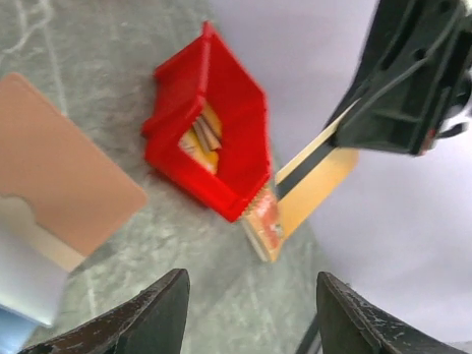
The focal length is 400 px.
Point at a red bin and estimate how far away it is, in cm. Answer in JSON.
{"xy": [202, 74], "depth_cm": 37.3}
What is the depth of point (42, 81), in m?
0.312
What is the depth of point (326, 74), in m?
0.660
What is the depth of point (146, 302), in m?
0.108
